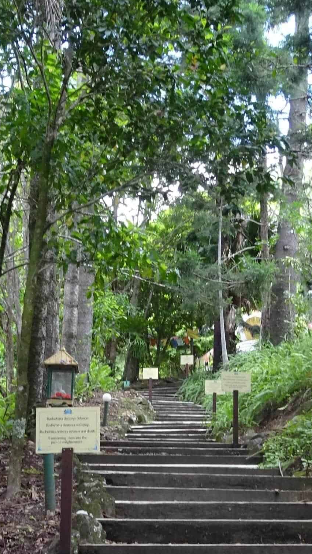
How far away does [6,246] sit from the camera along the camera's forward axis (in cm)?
894

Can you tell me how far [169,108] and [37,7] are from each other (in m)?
1.50

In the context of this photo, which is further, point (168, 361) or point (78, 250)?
point (168, 361)

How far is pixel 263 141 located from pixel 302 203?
8.28m

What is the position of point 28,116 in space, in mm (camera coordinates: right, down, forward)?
(-1032, -1274, 6502)

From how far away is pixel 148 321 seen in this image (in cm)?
2509

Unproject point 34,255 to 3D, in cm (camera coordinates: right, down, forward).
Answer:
(-94, -15, 609)

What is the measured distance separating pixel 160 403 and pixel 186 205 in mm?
5714

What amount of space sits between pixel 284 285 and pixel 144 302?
9.62 metres

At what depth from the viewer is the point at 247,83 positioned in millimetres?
8363

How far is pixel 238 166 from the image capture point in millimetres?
7616

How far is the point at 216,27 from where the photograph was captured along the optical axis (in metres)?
7.03

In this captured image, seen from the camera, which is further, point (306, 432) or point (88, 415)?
point (306, 432)

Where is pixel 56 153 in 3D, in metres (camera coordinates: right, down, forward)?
(-0.80, -0.97, 6.44)

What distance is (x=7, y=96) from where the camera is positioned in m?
7.54

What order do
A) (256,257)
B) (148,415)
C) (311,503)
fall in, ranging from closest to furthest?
1. (311,503)
2. (148,415)
3. (256,257)

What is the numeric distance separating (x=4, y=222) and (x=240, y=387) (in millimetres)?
3400

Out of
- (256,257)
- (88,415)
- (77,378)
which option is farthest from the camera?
(256,257)

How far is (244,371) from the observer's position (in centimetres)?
941

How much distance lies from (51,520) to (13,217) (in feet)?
36.7

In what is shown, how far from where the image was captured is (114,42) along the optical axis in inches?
265

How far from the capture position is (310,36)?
9081 millimetres

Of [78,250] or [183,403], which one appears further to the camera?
[183,403]
